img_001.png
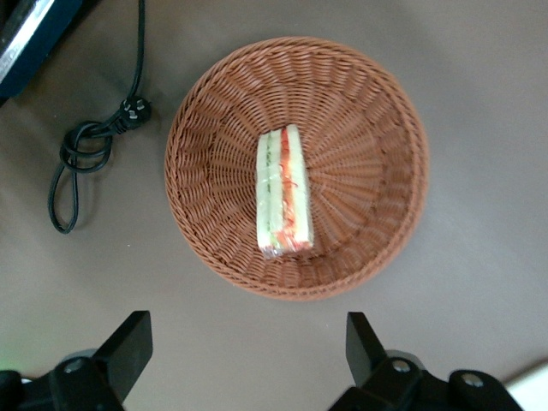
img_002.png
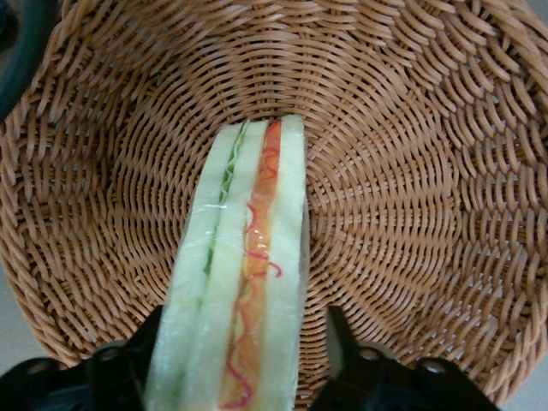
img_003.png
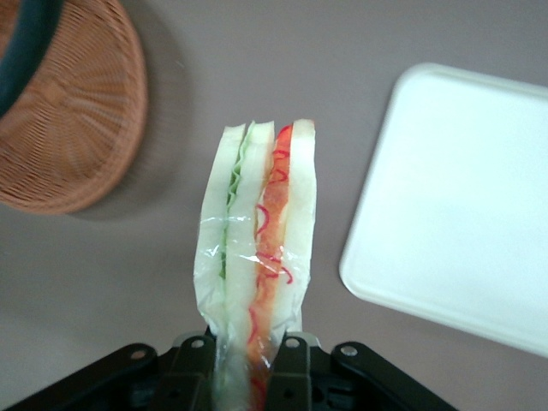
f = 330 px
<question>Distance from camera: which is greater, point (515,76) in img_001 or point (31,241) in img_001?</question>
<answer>Of point (515,76) in img_001 and point (31,241) in img_001, the one sitting further away is point (31,241) in img_001.</answer>
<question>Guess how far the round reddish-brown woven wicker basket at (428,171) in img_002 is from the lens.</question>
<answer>The camera sees the round reddish-brown woven wicker basket at (428,171) in img_002 at a depth of 19.1cm.</answer>
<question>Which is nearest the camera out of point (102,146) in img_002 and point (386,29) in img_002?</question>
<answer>Between point (102,146) in img_002 and point (386,29) in img_002, the lens is nearest to point (386,29) in img_002.</answer>
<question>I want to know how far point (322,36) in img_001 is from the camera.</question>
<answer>Relative to the camera, point (322,36) in img_001 sits at a depth of 38.6cm.</answer>
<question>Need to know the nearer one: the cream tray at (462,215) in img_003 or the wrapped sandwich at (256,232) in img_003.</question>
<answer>Of the cream tray at (462,215) in img_003 and the wrapped sandwich at (256,232) in img_003, the camera is closer to the wrapped sandwich.</answer>
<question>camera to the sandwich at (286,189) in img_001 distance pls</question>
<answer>From where the picture was taken, the sandwich at (286,189) in img_001 is about 33.5cm away.</answer>
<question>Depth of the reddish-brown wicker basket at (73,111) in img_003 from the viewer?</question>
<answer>The image puts the reddish-brown wicker basket at (73,111) in img_003 at a depth of 41.3cm.</answer>
